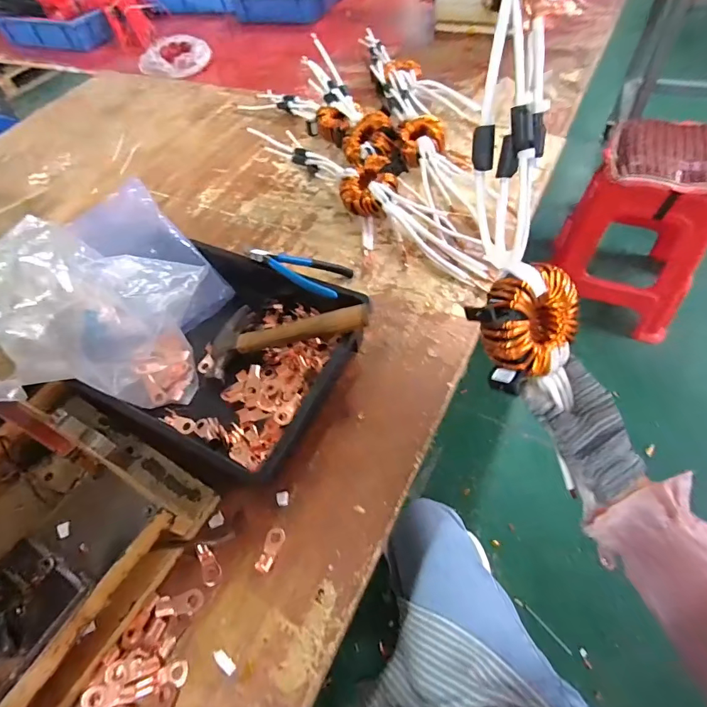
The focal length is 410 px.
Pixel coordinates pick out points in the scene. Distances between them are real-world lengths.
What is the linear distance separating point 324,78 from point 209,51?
49.1 cm

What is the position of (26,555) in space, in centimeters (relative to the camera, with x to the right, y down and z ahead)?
(-26.9, 16.6, 33.9)

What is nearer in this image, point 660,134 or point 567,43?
point 567,43

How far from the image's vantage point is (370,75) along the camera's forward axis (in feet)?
2.820

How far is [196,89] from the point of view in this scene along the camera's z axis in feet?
3.128

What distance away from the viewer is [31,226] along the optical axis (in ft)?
1.383

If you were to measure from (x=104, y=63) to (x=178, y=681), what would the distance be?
1475mm

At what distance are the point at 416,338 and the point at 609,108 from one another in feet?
6.117

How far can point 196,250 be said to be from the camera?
0.561m

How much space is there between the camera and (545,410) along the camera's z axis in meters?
0.364

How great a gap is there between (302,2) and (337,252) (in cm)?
90.4

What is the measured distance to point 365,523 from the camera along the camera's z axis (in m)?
0.411

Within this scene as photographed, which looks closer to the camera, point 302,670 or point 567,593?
point 302,670

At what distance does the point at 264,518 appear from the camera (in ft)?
1.394

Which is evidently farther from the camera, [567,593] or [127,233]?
[567,593]

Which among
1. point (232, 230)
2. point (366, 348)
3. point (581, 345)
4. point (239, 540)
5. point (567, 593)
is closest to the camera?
point (239, 540)

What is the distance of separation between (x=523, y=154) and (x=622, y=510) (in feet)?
0.949

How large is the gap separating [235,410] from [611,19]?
1246mm

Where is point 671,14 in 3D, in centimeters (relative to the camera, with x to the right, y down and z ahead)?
(91.7, -97.9, 118.8)

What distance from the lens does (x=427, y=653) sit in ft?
1.653

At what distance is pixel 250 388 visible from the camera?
0.498 m

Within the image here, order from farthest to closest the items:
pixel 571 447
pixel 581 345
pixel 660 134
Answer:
pixel 581 345
pixel 660 134
pixel 571 447

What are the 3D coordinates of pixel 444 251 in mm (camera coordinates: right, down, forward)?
(129, -145, 587)
